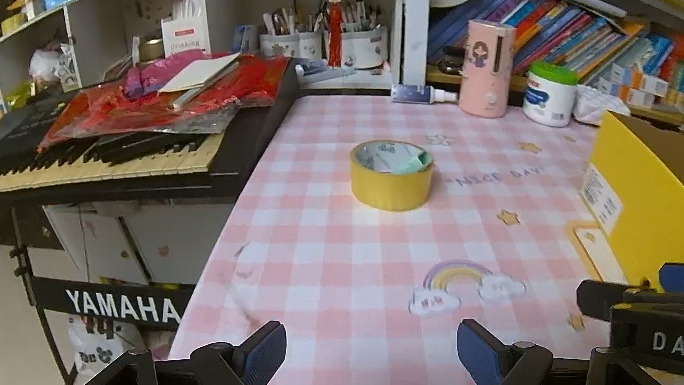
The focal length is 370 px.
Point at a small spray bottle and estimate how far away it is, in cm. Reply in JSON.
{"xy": [421, 93], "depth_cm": 61.7}
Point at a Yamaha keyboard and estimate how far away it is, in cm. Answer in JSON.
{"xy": [97, 162], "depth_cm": 45.5}
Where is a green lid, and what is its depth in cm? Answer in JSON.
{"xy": [553, 73], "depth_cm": 54.1}
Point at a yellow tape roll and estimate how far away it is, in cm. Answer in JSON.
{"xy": [391, 174], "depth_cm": 36.0}
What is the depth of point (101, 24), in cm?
66.5
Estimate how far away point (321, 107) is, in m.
0.609
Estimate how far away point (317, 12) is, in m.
0.754
